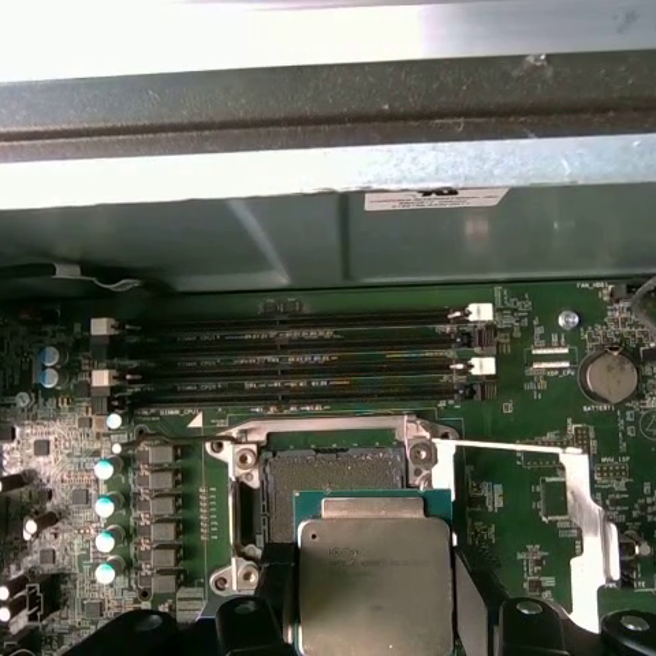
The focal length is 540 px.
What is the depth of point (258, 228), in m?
0.138
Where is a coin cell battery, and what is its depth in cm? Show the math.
Location: (604, 377)
Edge pixels: (578, 375), (638, 375)
Apparent size = 638 - 578 = 60 px
Physical size ≈ 2.3 cm
Depth = focal length * physical size / apparent size = 540 * 2.3 / 60 = 20.7 cm
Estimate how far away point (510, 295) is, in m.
0.224
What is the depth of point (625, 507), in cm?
21.7
